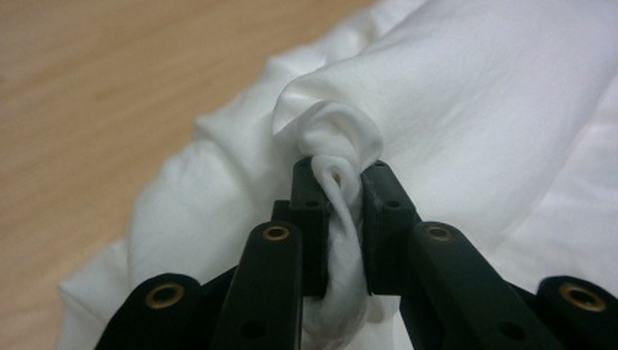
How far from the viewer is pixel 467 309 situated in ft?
0.167

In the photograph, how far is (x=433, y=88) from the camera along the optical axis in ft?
0.426

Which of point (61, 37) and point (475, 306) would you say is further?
point (61, 37)

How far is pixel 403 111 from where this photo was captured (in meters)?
0.123

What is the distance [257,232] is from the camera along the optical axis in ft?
0.242

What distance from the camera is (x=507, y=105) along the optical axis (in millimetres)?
155

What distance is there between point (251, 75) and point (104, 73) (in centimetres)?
10.1

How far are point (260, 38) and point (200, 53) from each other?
0.157 ft

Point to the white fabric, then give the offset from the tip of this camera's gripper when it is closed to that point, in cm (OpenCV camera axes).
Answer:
(343,175), offset (0.0, -0.7, -2.1)

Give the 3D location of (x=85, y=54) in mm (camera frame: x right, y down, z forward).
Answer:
(-162, -87, 227)

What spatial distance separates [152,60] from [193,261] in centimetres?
17.0

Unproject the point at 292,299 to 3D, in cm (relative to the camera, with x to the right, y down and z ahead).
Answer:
(-0.3, 2.2, 5.5)

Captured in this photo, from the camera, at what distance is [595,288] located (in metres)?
0.059

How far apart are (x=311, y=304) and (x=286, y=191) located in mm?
69

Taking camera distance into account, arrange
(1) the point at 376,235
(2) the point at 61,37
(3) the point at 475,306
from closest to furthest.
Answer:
1. (3) the point at 475,306
2. (1) the point at 376,235
3. (2) the point at 61,37

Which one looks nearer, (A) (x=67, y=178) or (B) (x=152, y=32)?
(A) (x=67, y=178)

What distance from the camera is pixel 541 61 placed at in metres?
0.163

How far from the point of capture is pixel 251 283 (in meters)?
0.058
